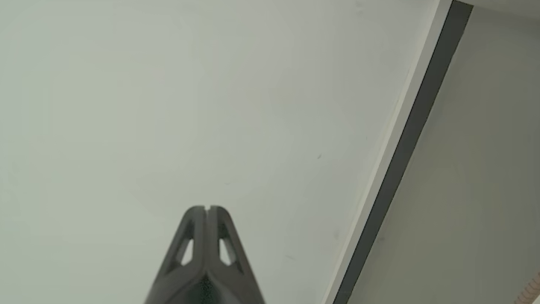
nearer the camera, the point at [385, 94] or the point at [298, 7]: the point at [298, 7]
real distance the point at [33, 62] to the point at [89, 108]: 116 millimeters
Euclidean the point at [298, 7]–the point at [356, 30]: 110 millimeters
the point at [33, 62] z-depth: 577 millimeters
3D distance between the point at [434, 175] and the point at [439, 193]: 40 millimeters
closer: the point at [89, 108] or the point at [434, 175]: the point at [89, 108]
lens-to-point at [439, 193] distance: 723 millimeters
